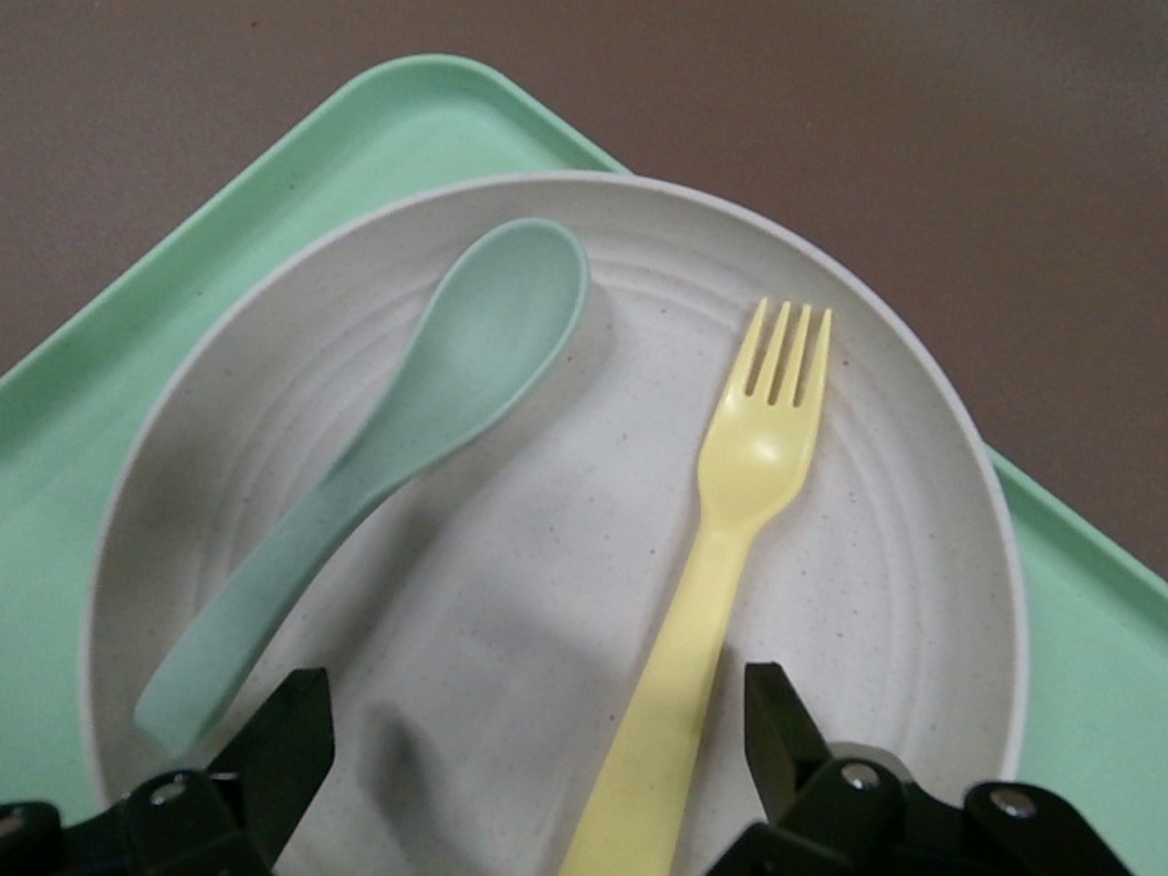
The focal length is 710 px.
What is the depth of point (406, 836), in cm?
15.6
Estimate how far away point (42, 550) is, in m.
0.181
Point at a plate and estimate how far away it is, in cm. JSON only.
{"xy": [480, 625], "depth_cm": 16.7}
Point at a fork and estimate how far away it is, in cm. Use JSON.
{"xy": [763, 427], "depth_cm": 16.9}
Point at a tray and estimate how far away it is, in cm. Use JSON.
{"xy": [420, 123], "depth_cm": 21.2}
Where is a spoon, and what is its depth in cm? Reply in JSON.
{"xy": [504, 309], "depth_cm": 17.8}
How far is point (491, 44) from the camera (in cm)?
22.4
